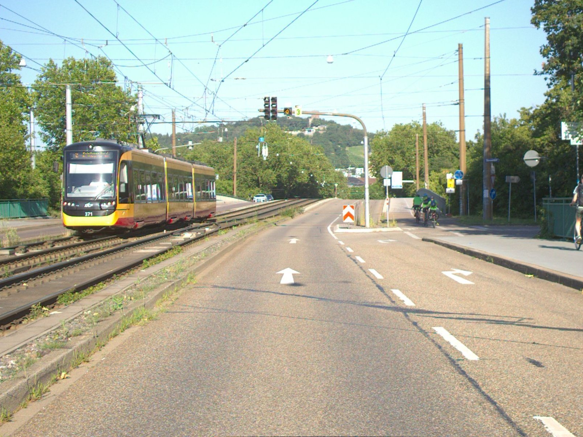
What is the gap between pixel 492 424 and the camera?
844 cm

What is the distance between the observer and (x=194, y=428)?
832 centimetres

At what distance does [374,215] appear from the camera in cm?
6217

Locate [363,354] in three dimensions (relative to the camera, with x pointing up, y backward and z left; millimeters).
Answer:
(-1314, -12175, -699)

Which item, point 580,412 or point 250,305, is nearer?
point 580,412

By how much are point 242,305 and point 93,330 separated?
494cm

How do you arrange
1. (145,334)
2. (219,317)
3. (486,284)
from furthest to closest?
(486,284), (219,317), (145,334)

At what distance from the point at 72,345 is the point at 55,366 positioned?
121 cm

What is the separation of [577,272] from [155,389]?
1402 centimetres

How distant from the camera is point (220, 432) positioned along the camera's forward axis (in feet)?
26.5

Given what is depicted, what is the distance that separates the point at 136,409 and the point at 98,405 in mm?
376

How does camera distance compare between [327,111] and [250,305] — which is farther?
[327,111]

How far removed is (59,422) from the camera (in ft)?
27.9

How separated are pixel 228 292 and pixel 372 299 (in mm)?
2583

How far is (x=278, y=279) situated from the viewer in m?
22.9

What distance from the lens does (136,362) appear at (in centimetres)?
1152

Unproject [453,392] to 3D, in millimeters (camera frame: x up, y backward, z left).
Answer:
(-1370, -9855, -1276)

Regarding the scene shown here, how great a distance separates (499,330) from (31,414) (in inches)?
279

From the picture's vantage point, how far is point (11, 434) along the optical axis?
26.2ft

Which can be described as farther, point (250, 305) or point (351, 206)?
point (351, 206)

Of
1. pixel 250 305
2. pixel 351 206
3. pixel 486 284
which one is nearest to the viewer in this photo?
pixel 250 305

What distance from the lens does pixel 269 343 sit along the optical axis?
13235 mm

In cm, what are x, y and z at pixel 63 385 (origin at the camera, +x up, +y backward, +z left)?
(-133, -1010, 184)
